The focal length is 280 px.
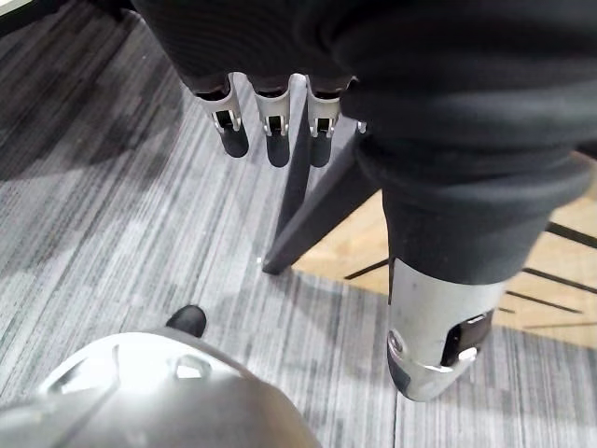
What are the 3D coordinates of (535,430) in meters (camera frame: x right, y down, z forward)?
(0.588, 0.508, 0.715)

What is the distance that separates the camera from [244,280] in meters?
0.604

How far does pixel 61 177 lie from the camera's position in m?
0.569

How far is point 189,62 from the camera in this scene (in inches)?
3.09

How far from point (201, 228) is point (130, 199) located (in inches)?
6.10

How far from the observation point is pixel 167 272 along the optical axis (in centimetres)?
56.8

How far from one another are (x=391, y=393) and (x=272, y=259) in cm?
39.9

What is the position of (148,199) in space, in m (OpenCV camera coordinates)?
(-0.335, -0.070, 0.601)

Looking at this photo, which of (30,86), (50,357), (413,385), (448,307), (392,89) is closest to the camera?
(392,89)

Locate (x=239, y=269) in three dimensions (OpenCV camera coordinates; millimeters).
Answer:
(-145, 80, 609)

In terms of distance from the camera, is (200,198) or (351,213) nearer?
(351,213)

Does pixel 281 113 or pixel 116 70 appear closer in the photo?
pixel 281 113

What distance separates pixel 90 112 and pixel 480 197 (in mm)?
815

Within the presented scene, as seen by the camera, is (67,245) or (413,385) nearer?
(413,385)

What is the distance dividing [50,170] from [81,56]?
0.318 m

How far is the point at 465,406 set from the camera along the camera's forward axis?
67.8 centimetres

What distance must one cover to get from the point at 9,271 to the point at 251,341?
17.70 inches

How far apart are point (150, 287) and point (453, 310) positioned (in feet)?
1.925

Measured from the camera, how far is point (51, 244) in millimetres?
530

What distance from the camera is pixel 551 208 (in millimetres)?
60

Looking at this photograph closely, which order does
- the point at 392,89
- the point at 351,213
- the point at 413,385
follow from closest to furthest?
the point at 392,89, the point at 413,385, the point at 351,213

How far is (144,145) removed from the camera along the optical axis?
64.0 cm

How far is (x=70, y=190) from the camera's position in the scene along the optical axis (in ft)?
1.857
